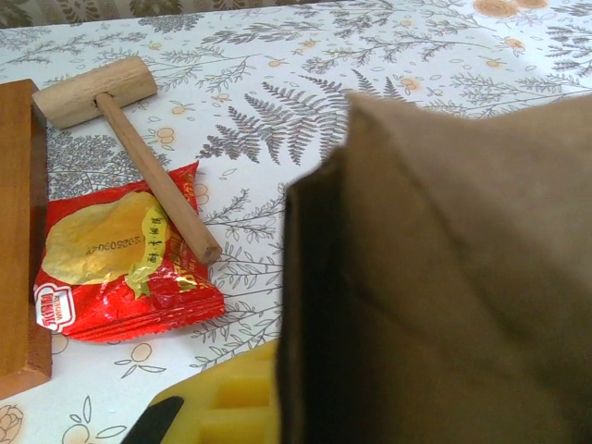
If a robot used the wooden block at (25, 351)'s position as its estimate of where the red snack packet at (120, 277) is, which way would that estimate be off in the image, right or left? left
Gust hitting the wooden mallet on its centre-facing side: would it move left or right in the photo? left
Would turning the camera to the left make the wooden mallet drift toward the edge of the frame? no
